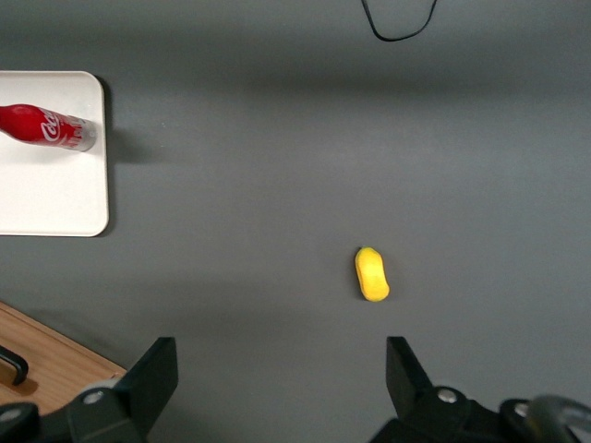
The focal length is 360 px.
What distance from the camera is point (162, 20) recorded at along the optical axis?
1.832ft

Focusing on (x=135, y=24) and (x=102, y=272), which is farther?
(x=102, y=272)

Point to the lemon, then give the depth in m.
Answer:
(371, 273), 0.542 m

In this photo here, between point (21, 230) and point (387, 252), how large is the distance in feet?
2.025

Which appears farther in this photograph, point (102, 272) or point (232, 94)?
point (102, 272)

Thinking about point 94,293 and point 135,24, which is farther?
point 94,293

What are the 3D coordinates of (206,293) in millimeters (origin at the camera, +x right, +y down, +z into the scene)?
(-158, 121, 601)

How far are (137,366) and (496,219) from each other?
23.35 inches

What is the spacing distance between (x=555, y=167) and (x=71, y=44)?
0.801m

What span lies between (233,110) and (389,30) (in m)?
0.274

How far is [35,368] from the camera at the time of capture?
0.530 meters

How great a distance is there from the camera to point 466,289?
587mm

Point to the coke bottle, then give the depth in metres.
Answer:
(46, 125), 0.472 metres

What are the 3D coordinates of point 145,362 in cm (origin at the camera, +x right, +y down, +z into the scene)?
(-5.1, 4.7, 11.7)

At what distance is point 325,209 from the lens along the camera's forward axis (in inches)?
22.86

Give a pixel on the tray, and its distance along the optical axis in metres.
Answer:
(55, 197), 0.591 metres

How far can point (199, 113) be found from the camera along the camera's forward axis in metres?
0.571

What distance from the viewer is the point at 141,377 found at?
11.0 cm

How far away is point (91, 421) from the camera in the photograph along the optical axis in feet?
0.280

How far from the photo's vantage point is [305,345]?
605 mm
